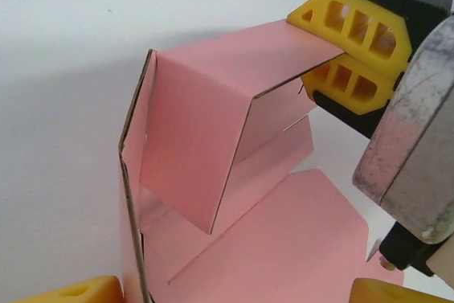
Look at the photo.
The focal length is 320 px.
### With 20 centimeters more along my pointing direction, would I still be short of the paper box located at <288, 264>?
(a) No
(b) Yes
(a) No

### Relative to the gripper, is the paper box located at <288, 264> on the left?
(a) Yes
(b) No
(b) No

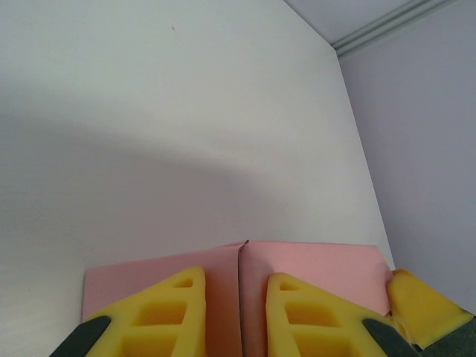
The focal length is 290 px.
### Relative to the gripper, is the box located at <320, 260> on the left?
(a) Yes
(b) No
(b) No

